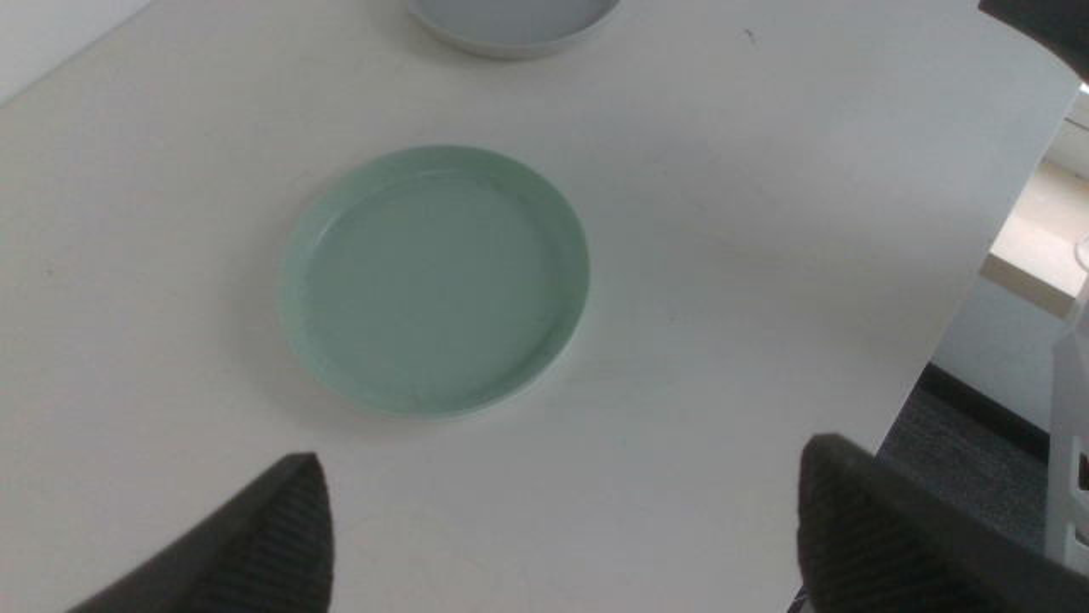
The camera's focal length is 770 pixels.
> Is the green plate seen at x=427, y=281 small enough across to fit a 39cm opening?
yes
